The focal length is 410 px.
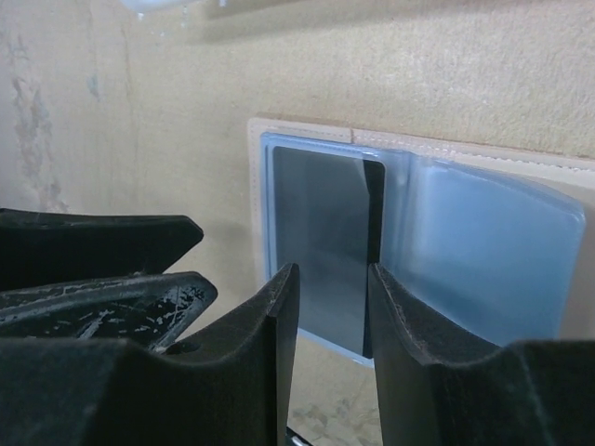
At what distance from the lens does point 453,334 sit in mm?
80

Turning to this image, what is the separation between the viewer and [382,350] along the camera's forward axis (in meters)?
0.100

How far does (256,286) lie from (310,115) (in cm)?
10.3

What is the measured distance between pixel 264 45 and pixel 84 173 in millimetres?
236

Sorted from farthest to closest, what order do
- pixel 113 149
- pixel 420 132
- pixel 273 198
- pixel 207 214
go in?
pixel 113 149 → pixel 207 214 → pixel 273 198 → pixel 420 132

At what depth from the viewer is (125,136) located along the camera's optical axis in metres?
0.282

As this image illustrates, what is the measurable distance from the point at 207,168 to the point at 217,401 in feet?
0.616

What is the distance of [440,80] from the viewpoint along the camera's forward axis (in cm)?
12.9

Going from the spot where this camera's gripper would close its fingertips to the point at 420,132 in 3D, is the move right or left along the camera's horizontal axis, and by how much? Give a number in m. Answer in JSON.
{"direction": "right", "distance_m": 0.030}

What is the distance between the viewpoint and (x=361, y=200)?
0.153 meters

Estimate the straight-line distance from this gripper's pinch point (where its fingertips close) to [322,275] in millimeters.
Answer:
30

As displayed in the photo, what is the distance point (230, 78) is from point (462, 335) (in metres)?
0.164

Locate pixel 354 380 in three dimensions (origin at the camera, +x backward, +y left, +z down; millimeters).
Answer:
(-194, -28, 77)

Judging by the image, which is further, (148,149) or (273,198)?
(148,149)

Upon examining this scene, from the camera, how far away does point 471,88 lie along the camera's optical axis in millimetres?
123

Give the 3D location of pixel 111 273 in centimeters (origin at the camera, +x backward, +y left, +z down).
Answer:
(-18.4, 8.1, 2.2)

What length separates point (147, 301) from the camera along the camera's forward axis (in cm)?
13.8

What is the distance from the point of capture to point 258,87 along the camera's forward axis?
0.186 m

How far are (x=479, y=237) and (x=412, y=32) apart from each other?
0.072 metres

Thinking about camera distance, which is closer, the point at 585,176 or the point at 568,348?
the point at 568,348

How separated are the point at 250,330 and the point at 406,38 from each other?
0.108 meters

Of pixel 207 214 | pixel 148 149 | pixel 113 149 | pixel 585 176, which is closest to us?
pixel 585 176

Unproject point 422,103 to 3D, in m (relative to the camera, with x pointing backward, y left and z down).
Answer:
(-0.135, -0.043, -0.041)

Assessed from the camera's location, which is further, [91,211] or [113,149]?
[91,211]

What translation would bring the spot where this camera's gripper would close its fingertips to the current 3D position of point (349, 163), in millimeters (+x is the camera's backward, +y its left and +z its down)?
(-3, -6, -40)

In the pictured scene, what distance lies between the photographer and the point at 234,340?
0.079 metres

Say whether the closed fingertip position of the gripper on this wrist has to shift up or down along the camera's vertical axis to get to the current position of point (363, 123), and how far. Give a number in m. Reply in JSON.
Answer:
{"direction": "up", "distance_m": 0.056}
